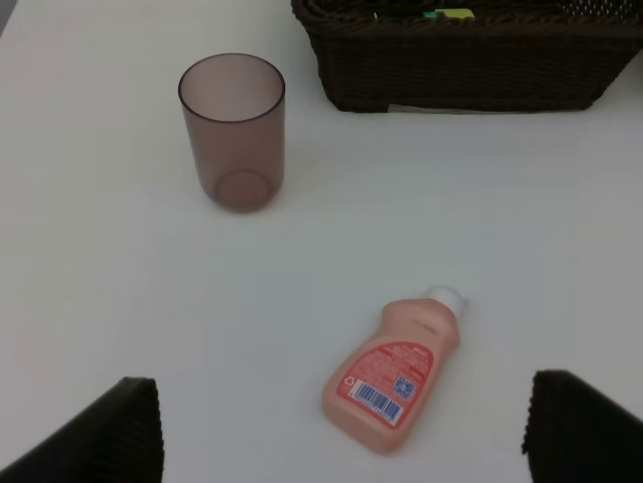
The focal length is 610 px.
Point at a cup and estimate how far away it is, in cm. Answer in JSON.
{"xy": [232, 130], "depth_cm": 38.3}
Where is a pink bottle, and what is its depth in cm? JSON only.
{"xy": [395, 370], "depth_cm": 36.3}
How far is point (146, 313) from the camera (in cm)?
41.2
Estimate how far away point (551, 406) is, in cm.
11.1
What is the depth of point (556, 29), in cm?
44.7
